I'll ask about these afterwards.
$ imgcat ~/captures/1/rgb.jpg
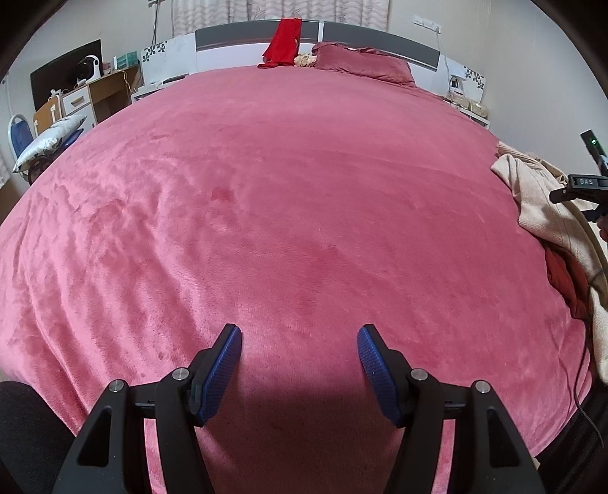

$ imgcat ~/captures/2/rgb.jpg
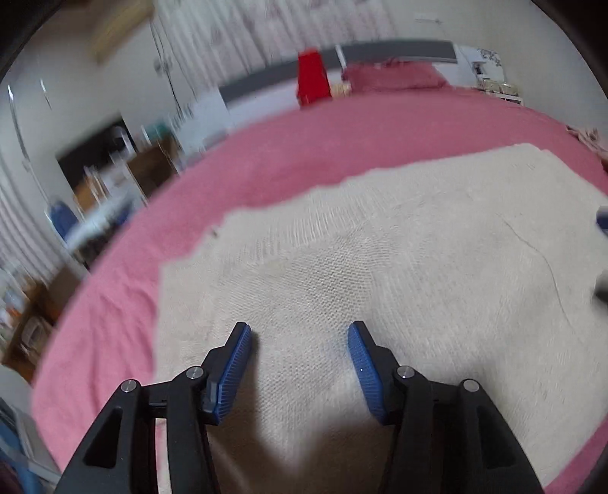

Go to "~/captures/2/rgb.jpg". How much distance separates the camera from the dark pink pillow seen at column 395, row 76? 1.073 m.
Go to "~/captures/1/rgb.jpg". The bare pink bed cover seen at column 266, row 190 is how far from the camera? 0.183 m.
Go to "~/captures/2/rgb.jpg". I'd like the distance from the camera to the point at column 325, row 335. 0.111 m.
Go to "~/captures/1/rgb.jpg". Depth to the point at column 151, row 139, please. 0.282 m.
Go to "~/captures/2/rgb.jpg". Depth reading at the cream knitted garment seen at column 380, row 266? 0.127 m.
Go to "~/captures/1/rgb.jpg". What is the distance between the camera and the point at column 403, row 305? 0.124 m.
